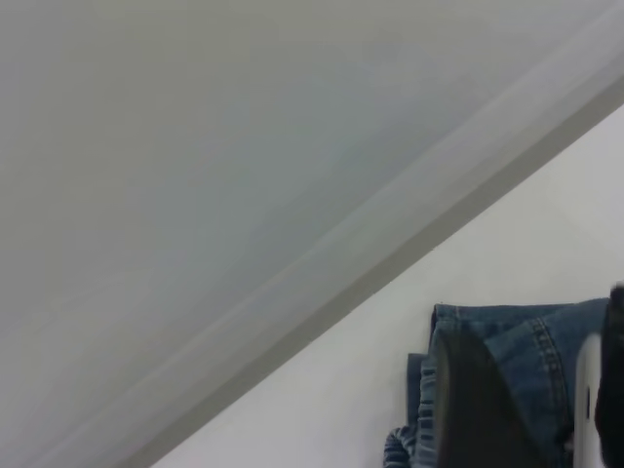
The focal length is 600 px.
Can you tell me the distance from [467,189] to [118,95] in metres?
0.39

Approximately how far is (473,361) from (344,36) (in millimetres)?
349

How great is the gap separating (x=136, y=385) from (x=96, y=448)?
62mm

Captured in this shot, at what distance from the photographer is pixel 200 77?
14.61 inches

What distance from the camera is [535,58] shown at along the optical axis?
1.874 feet

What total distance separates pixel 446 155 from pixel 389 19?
0.639 ft

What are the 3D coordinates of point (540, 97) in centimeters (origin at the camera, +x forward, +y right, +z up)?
(62.3, 22.9, 14.9)

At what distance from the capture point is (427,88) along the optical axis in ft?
1.68

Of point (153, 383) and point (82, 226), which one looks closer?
point (82, 226)

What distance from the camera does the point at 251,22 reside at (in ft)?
1.20

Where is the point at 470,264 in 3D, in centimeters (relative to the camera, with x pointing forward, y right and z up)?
(55.5, 14.1, -2.1)

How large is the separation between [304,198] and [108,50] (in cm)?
22.6

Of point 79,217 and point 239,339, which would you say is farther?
point 239,339

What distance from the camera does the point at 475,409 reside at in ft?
0.31

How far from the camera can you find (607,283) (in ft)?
1.71

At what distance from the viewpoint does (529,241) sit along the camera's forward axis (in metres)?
0.56

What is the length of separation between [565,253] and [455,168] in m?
0.14

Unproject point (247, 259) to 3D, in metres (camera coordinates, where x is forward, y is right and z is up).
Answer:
(0.532, -0.064, -0.016)

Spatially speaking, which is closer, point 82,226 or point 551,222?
point 82,226

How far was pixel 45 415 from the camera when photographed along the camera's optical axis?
523 millimetres

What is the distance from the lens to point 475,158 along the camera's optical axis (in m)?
0.62
